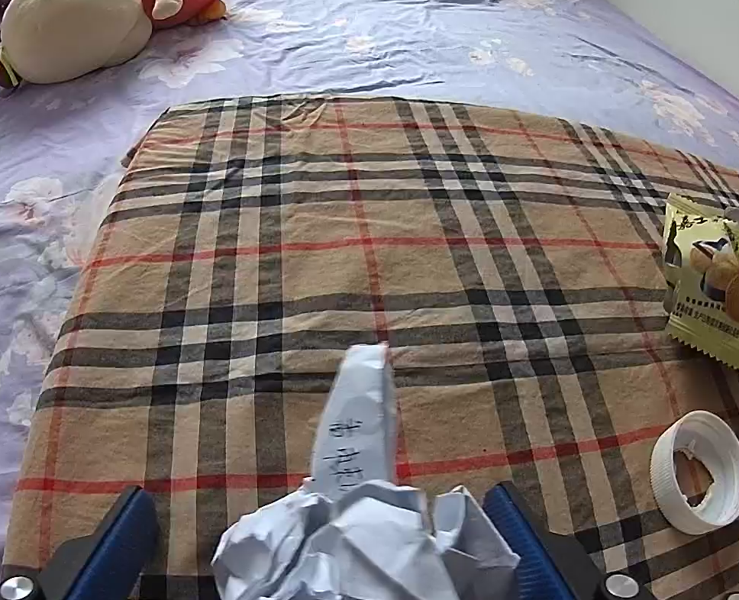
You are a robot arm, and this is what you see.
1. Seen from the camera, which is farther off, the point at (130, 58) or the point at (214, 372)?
It's the point at (130, 58).
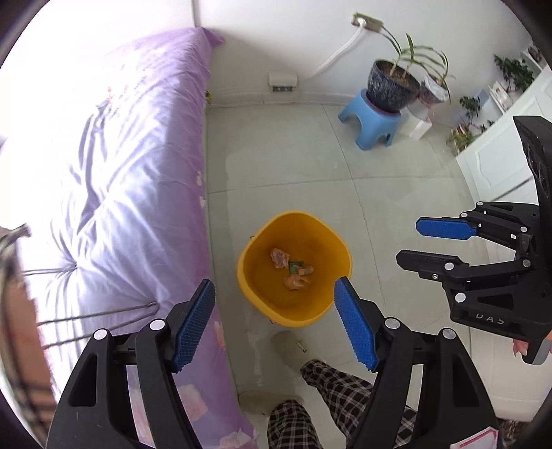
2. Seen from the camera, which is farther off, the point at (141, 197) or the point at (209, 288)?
It's the point at (141, 197).
